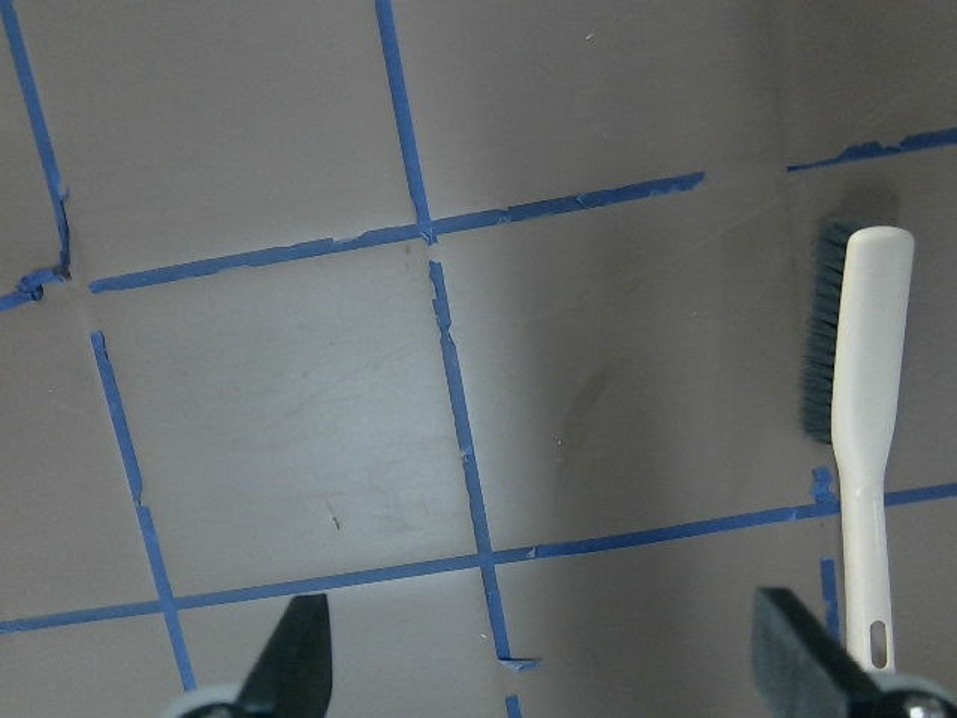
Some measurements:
In the end effector's frame, the brush handle near (875, 283)'s up/down displacement from the approach line is 7 cm up.
The axial distance from the jaws to the brush handle near (875, 283) is 26 cm.
The arm's lateral step to align the jaws with the brush handle near (875, 283) is 22 cm right.
